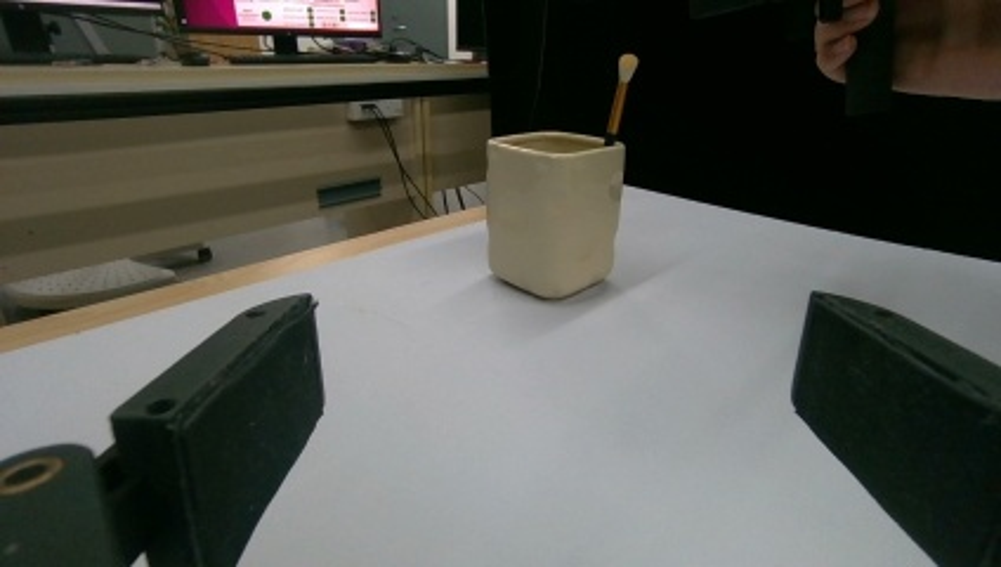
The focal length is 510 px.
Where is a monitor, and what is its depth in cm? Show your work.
Position in the image: (301, 22)
Edges: (180, 27), (381, 27)
Apparent size = 381 - 180 = 201 px
Real size ~ 59.8 cm
Depth = focal length * real size / apparent size = 510 * 59.8 / 201 = 151.7 cm
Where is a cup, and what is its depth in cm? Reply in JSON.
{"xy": [553, 171], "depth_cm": 33.2}
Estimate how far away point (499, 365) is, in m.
0.304
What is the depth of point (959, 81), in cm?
31.9
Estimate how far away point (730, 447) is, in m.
0.240
